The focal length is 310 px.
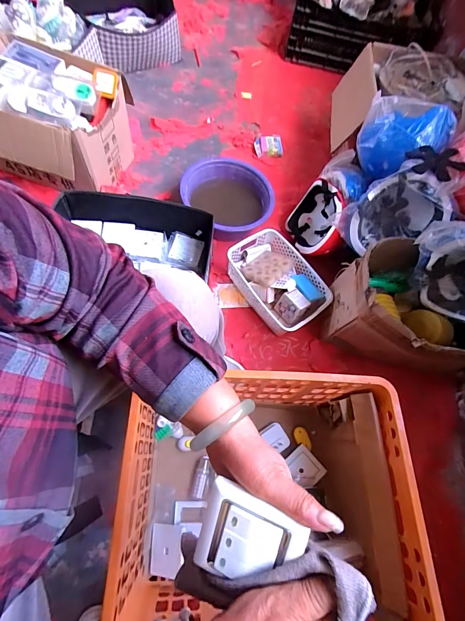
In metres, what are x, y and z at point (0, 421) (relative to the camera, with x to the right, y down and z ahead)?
(-0.168, 0.080, 0.218)

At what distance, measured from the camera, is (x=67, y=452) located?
29.7 cm

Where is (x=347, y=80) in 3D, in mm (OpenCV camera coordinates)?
(399, -805, 1094)

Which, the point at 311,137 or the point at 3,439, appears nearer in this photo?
the point at 3,439

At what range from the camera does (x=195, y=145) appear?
1.208m

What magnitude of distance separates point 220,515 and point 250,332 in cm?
64.3

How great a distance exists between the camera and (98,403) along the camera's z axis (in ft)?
1.411

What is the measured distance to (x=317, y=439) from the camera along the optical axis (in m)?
0.758

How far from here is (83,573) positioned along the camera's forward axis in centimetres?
62.4

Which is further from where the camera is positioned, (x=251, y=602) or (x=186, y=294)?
(x=186, y=294)

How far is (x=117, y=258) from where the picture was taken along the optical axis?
12.24 inches

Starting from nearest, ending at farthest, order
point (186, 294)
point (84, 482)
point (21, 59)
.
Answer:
1. point (186, 294)
2. point (84, 482)
3. point (21, 59)

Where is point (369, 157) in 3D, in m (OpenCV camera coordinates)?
(0.362, -0.404, 0.827)

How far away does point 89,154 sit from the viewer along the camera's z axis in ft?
2.867

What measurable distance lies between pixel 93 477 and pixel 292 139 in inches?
59.34

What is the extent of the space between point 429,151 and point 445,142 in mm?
47

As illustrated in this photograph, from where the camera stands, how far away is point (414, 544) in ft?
1.592

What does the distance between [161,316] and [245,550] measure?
218mm

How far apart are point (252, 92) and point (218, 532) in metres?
1.660

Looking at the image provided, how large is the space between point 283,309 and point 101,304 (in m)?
0.631

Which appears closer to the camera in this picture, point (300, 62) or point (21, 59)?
point (21, 59)

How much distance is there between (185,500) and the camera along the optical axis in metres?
0.671

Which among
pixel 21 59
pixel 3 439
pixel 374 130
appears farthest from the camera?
pixel 21 59
